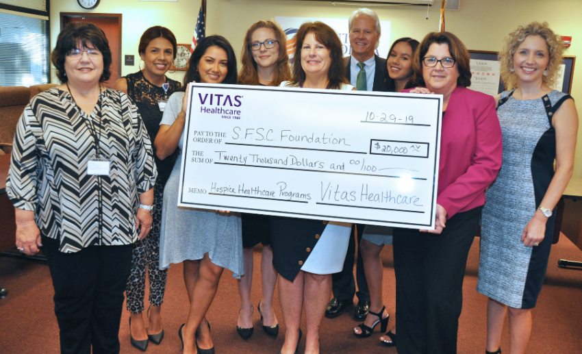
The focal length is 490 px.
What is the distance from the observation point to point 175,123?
88.4 inches

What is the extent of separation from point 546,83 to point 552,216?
60 cm

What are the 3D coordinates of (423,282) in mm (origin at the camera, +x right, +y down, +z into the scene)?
(577, 459, 2145)

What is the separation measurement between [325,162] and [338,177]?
8 cm

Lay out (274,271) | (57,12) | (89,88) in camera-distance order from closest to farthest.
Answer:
(89,88) → (274,271) → (57,12)

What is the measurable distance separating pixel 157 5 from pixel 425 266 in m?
6.61

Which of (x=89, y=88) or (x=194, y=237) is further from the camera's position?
(x=194, y=237)

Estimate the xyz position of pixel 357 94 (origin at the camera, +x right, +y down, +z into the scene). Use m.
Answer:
(0.28, -0.34, 2.06)

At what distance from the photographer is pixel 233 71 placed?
7.86 ft

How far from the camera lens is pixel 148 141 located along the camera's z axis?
209cm

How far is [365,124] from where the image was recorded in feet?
6.76

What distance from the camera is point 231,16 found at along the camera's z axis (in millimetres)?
7188

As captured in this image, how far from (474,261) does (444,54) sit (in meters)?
2.75

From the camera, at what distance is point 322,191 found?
2090 millimetres

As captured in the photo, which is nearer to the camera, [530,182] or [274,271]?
[530,182]

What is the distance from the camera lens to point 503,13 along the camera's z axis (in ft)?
22.4

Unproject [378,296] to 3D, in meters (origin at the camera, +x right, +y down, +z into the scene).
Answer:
(0.51, 0.69, 2.85)

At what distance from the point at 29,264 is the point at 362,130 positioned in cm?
294

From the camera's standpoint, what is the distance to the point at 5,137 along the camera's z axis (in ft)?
15.6

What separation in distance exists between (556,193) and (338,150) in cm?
95

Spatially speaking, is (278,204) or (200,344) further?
(200,344)

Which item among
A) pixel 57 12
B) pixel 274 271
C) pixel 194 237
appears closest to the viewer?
pixel 194 237

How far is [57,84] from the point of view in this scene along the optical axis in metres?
7.89
